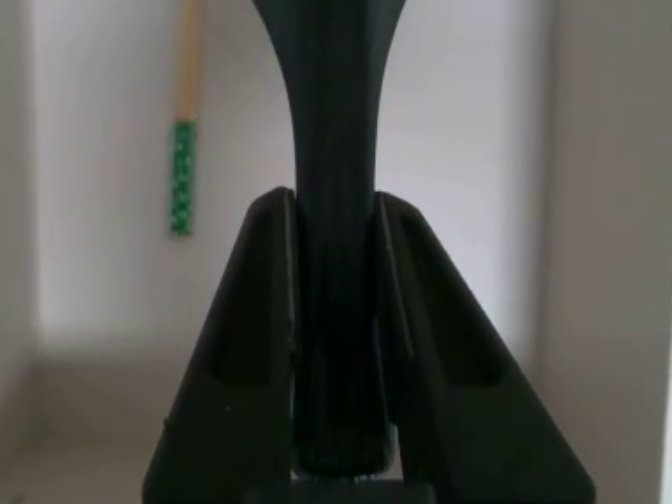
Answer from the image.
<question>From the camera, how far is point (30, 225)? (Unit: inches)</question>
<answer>14.4 in</answer>
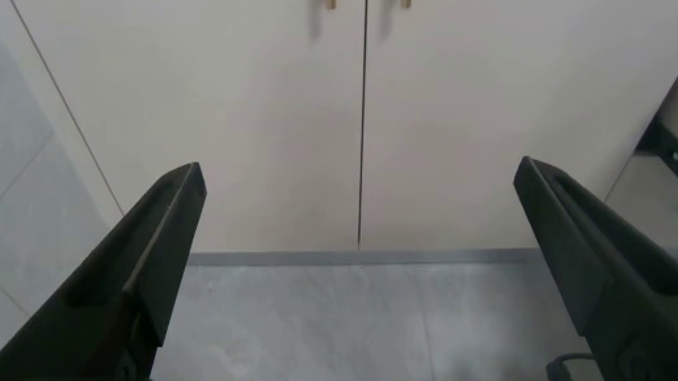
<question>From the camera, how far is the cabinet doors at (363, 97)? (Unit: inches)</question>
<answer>21.6 in</answer>
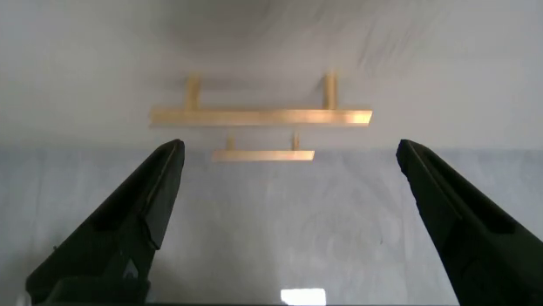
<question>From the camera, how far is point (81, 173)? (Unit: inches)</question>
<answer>24.6 in</answer>
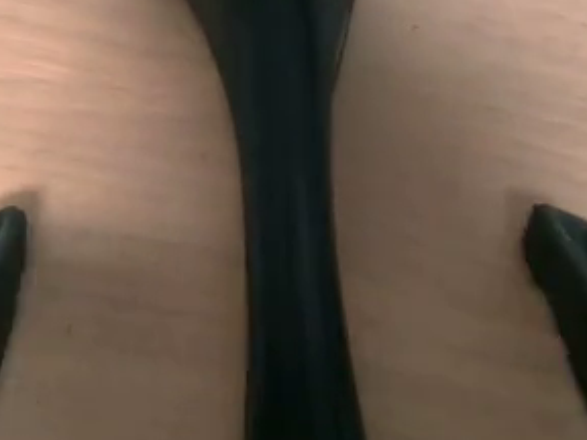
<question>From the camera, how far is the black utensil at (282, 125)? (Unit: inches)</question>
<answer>4.9 in</answer>
